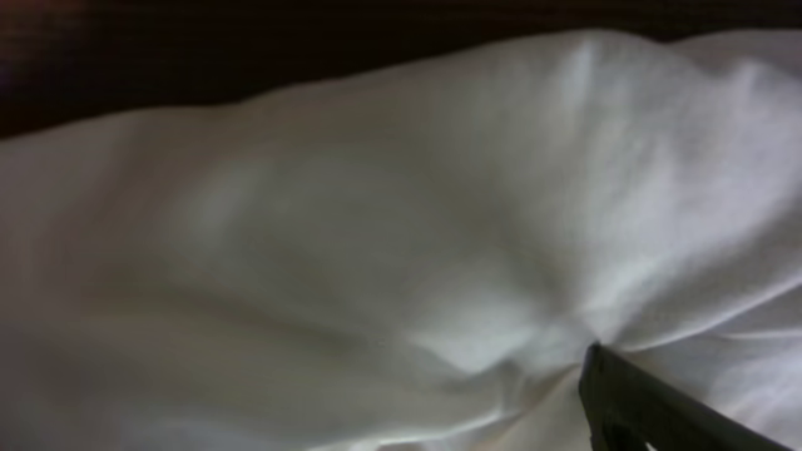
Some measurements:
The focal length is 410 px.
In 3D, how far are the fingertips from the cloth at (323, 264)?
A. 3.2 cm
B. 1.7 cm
A
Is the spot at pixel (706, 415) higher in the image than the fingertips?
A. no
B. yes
A
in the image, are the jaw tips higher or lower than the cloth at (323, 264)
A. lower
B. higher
A
